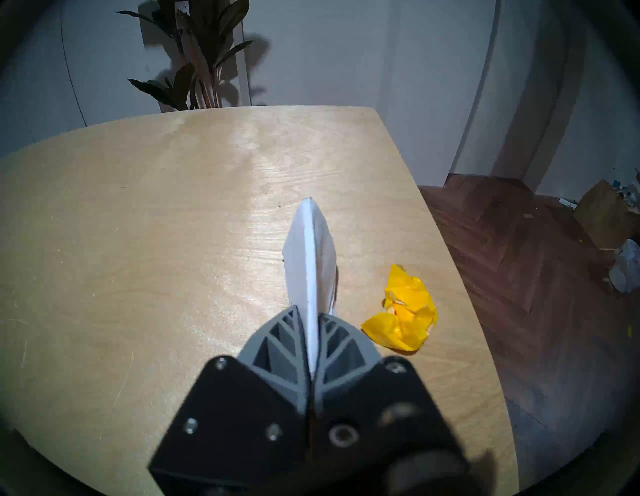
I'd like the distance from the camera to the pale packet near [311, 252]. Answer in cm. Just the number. 11.3
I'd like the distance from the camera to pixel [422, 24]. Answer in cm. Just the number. 95.2
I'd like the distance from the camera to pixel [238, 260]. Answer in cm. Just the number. 17.7
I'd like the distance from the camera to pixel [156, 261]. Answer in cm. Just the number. 17.6
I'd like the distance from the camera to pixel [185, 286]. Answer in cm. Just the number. 16.1
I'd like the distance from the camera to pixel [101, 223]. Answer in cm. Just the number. 20.7
